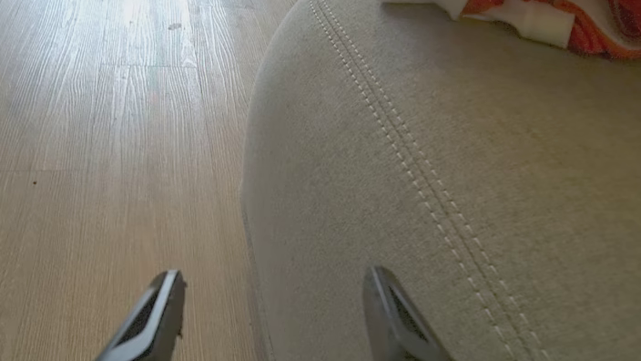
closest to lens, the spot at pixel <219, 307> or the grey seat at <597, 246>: the grey seat at <597, 246>
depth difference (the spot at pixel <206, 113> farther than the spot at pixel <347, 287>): 557 mm
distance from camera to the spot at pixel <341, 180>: 236 mm
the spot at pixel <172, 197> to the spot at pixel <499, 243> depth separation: 445 mm
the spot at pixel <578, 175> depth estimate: 183 mm
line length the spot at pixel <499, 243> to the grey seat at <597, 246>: 31 mm
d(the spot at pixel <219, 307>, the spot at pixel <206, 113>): 385 mm
